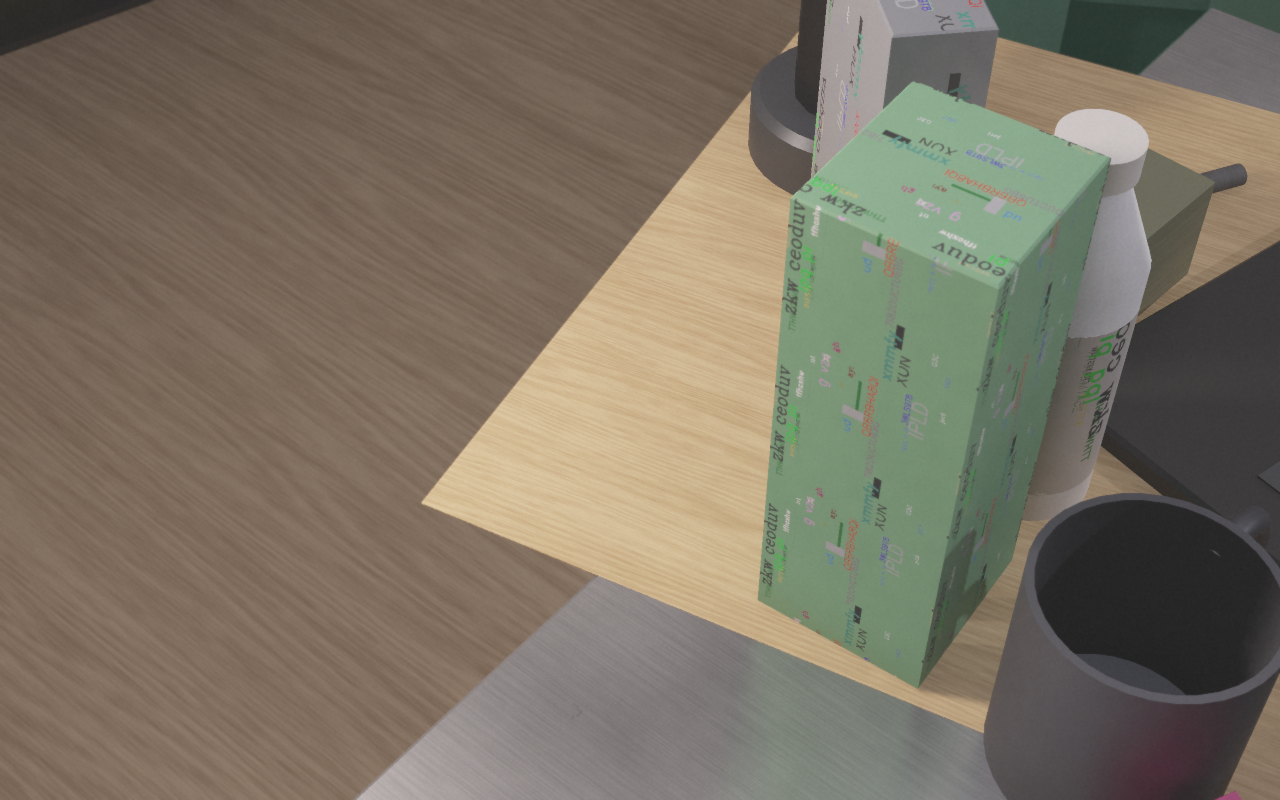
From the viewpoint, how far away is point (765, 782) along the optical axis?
1.883 feet

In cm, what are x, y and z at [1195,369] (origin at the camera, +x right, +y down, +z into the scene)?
(22.6, -1.2, 69.5)

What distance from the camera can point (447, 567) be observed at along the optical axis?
5.532ft

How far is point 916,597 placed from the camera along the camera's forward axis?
568 millimetres

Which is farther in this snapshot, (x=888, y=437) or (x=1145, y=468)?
(x=1145, y=468)

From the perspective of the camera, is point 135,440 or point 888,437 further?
point 135,440

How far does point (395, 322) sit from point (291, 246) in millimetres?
190

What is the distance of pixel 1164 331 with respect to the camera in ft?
2.333

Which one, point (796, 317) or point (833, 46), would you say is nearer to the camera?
point (796, 317)

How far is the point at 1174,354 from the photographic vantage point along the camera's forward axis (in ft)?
2.302

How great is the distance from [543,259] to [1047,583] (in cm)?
148.5

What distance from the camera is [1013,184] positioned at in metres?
0.496

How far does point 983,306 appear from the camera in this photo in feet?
1.549

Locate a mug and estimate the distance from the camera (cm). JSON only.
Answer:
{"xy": [1142, 629], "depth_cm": 59.0}

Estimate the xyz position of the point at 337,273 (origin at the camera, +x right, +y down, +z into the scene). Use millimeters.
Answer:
(-353, -148, 1993)

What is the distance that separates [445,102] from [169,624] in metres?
0.869

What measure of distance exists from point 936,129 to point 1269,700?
24.2cm

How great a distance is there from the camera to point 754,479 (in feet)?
2.195
